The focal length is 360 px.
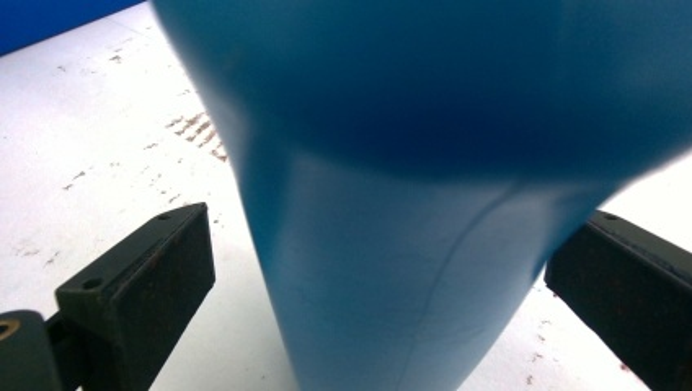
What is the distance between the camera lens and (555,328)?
0.541 feet

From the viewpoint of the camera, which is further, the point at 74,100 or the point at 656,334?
the point at 74,100

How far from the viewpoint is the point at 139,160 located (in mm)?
230

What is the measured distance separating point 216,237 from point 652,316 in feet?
0.594

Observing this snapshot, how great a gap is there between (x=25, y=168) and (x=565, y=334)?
1.054ft

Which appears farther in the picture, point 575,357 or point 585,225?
point 575,357

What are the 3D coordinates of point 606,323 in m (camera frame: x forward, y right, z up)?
(0.077, 0.057, -0.028)

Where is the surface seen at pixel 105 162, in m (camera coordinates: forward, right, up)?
(0.228, -0.155, 0.022)

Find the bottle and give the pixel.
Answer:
(390, 163)

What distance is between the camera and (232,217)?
0.664 ft

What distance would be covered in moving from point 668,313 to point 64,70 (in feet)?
1.291

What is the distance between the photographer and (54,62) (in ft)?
0.990

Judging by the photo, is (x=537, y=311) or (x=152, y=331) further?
(x=537, y=311)

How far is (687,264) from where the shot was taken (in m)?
0.066

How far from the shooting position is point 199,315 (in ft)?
0.542

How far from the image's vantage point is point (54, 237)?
0.191 m

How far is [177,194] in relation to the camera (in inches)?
8.35

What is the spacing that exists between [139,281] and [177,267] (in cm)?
1.2
